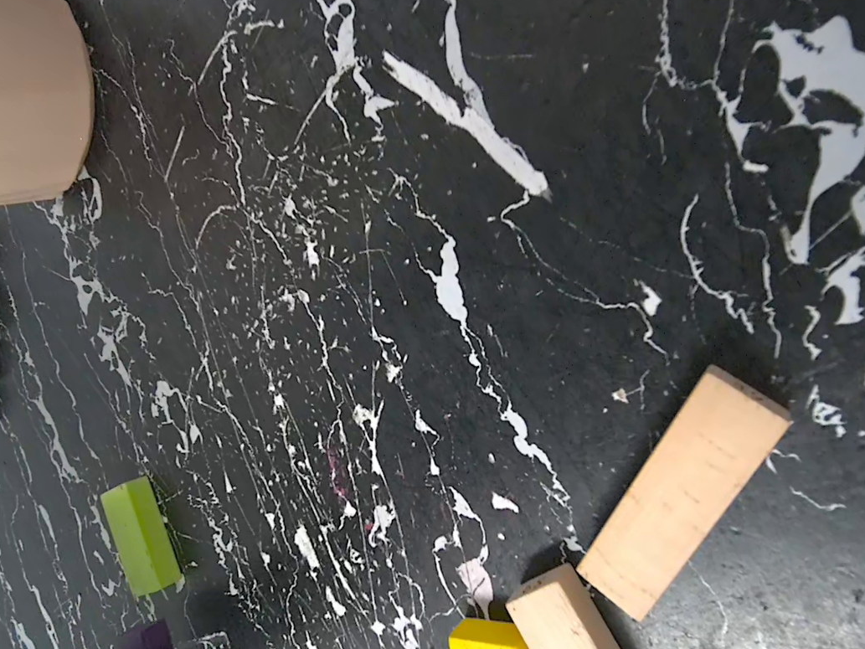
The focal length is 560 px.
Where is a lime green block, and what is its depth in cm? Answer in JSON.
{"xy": [131, 507], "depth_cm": 31.7}
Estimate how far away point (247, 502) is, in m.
0.291
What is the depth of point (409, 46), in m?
0.204
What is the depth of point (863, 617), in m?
0.160
